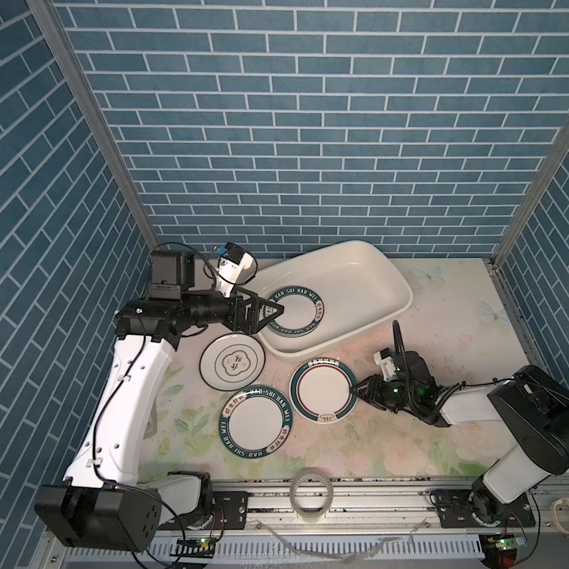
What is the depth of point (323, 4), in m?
0.71
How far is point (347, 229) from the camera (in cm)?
116.7
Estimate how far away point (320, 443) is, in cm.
84.7
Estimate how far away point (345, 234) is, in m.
1.19
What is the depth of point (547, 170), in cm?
99.0
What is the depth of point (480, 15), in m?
0.73
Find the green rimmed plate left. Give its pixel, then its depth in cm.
(255, 421), 86.7 cm
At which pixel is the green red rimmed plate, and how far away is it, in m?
(322, 390), 0.926 m
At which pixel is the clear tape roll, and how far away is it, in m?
(308, 516), 0.721 m
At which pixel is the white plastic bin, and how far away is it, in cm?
(330, 292), 110.3 cm
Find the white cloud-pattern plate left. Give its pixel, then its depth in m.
(229, 362), 0.975 m
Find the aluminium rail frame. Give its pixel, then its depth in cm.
(370, 528), 73.9 cm
